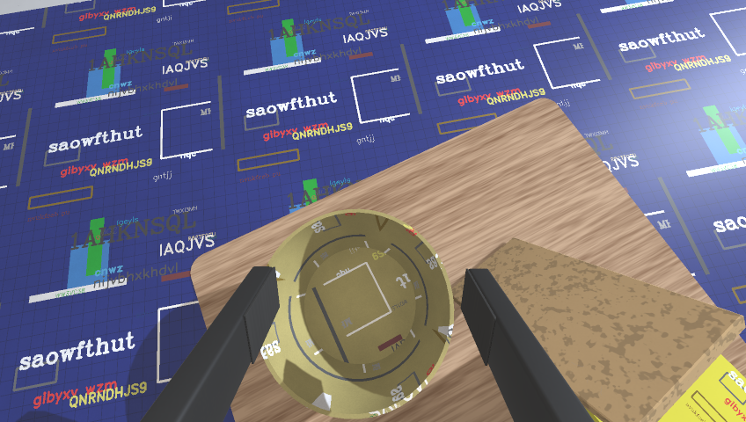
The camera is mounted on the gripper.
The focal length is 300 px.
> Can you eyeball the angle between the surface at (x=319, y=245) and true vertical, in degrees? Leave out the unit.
17
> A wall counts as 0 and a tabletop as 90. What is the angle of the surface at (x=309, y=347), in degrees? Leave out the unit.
19
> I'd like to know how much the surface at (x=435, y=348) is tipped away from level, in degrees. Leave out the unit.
79
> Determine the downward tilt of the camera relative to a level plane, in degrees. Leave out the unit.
74
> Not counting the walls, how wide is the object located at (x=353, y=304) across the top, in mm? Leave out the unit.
97
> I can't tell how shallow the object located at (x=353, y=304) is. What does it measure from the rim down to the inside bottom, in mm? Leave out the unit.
45
